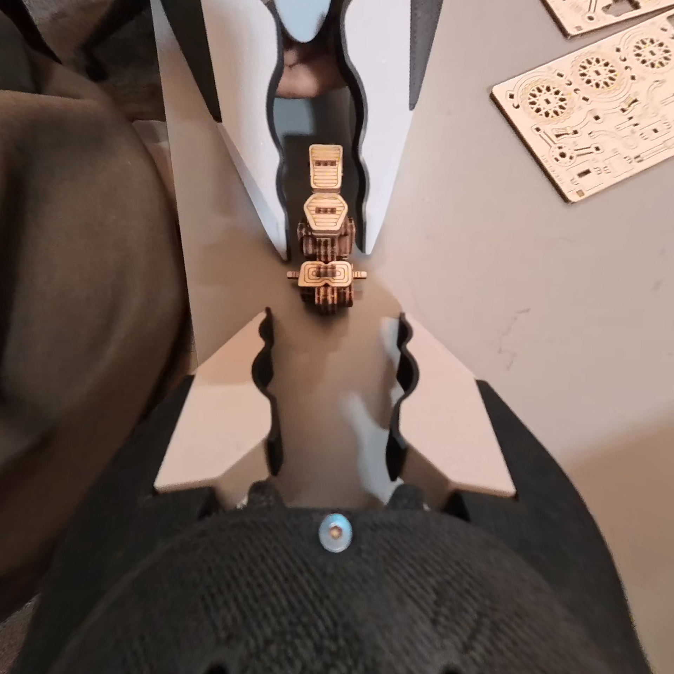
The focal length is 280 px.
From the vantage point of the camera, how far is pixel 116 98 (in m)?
1.037

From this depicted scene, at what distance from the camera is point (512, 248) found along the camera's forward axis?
0.163 m

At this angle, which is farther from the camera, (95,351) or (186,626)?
(95,351)

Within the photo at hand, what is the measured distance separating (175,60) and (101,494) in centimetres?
25.6

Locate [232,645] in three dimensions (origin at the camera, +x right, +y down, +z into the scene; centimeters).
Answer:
(-1.4, 4.2, 3.8)

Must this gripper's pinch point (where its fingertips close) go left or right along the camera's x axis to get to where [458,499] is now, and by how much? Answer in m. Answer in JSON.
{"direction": "right", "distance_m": 0.026}

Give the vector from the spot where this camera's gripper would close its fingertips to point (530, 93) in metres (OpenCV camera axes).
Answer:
(0.123, -0.141, 0.028)

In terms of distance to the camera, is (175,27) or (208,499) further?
(175,27)

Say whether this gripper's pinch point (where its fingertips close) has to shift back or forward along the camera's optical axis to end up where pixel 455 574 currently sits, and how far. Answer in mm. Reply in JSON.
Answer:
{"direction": "back", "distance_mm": 108}

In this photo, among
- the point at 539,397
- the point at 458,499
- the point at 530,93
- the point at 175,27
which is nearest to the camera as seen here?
the point at 458,499

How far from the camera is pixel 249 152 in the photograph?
12.1 cm

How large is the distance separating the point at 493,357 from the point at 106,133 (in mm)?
250

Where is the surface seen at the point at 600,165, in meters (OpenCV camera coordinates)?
(0.159, -0.103, 0.171)

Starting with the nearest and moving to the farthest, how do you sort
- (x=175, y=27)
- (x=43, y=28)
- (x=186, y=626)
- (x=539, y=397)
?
(x=186, y=626), (x=175, y=27), (x=539, y=397), (x=43, y=28)

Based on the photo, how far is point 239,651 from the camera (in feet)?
0.125

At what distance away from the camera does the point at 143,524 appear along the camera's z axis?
5.4 cm

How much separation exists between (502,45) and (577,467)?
26.5cm

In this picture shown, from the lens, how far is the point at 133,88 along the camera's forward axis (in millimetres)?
1047

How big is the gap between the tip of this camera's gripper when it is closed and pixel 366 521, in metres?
0.112

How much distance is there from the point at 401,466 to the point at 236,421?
0.045 meters

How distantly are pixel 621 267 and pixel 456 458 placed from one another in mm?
178

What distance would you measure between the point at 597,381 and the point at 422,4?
0.608 feet

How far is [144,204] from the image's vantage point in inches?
6.48

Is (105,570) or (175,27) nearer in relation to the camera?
(105,570)

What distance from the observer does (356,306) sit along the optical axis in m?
0.157

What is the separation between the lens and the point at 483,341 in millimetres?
154

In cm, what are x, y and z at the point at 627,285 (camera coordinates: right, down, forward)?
(16.3, -2.9, 15.9)
